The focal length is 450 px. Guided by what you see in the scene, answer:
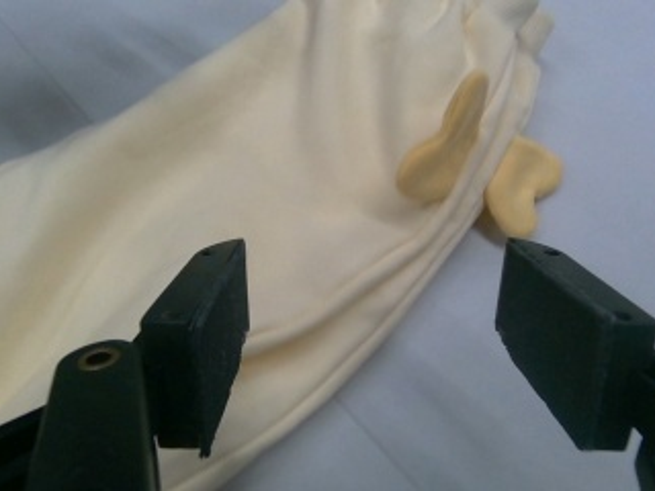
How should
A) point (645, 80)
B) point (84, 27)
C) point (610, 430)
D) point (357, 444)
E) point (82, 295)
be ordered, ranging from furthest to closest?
point (84, 27) → point (645, 80) → point (82, 295) → point (357, 444) → point (610, 430)

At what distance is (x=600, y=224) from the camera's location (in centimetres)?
17.5

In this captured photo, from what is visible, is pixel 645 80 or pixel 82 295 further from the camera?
pixel 645 80

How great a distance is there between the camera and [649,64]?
0.714 ft

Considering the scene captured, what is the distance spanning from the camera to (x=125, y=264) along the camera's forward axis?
0.547ft

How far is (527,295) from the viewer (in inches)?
3.24

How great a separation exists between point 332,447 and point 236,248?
85 millimetres

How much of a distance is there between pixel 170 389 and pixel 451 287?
12.2 cm

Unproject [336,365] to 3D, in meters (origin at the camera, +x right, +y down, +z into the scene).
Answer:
(0.003, 0.041, 0.154)

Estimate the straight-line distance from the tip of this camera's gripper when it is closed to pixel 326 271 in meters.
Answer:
0.040

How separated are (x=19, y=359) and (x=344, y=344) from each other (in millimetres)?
113

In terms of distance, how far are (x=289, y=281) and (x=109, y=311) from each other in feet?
0.220

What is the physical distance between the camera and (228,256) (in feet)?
0.296

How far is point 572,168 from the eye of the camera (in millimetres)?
191

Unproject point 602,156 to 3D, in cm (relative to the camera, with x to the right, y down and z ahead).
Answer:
(12.1, -3.9, 19.3)

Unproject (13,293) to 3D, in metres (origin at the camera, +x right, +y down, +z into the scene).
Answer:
(-0.115, 0.018, 0.164)

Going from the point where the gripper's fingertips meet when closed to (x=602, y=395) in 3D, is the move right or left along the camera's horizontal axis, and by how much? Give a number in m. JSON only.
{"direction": "right", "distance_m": 0.030}

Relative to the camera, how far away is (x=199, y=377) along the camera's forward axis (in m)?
0.069

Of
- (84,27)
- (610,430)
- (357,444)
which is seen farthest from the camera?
(84,27)

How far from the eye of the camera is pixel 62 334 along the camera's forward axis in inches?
6.24

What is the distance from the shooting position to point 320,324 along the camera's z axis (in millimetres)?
155

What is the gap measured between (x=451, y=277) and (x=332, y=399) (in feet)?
0.209

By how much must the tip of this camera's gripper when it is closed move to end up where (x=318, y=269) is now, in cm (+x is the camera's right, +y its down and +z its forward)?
(-1.3, 0.2, 3.9)

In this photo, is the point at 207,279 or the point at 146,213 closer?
the point at 207,279

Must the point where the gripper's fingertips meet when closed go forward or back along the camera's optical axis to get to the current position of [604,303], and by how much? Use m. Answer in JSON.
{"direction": "back", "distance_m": 0.045}

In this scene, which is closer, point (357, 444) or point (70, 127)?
point (357, 444)

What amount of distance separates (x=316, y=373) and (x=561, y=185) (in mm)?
129
